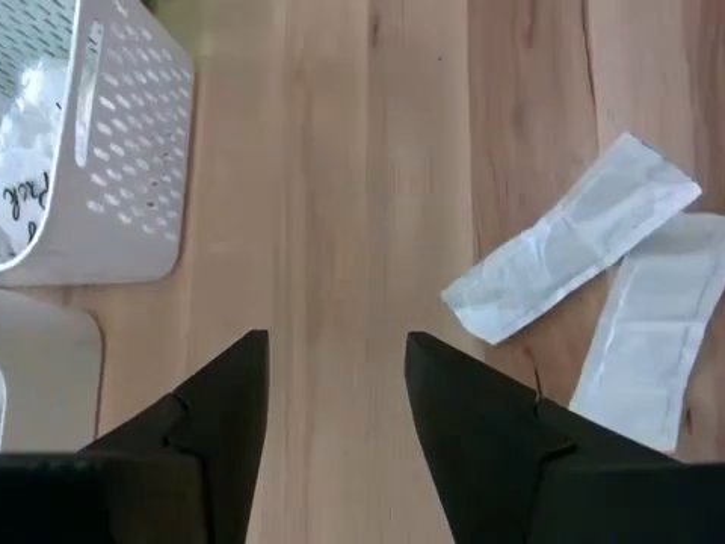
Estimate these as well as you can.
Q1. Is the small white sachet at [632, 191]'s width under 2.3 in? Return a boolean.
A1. True

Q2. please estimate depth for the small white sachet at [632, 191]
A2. 15.0 cm

